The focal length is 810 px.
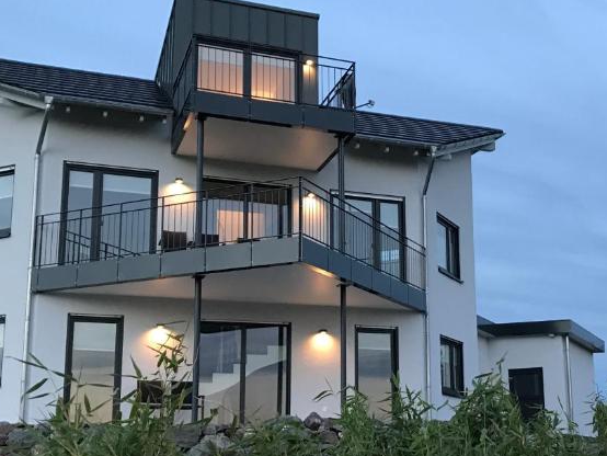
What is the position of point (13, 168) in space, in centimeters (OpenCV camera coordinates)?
(-518, -104, 1551)

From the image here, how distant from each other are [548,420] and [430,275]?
1306 cm

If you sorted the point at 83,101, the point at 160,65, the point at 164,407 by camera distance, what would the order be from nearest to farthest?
the point at 164,407 → the point at 83,101 → the point at 160,65

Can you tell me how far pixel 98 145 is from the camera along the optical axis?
15.8 meters

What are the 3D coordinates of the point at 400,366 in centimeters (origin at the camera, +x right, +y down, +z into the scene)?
(196, 281, 1614)

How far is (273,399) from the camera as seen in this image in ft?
51.9

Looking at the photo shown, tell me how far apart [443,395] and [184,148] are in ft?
23.8

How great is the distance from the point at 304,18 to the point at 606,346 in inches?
525

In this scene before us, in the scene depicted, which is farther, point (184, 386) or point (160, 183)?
point (160, 183)

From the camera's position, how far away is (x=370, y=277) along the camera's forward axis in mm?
14935

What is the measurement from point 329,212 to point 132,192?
12.3 feet

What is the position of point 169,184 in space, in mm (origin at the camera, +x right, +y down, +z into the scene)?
(-2523, -802, 15970)

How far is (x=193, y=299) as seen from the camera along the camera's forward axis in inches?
615

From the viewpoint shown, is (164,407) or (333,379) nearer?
(164,407)

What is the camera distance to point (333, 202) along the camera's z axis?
15.7m

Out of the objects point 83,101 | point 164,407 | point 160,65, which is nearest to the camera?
point 164,407

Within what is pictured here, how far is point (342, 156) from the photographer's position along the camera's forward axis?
616 inches

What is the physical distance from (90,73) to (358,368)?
8568mm

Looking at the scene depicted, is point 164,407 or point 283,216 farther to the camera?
point 283,216

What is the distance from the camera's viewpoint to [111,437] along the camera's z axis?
221cm

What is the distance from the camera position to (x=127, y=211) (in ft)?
51.2

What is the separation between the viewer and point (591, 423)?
485 centimetres

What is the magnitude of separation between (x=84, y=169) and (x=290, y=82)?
170 inches
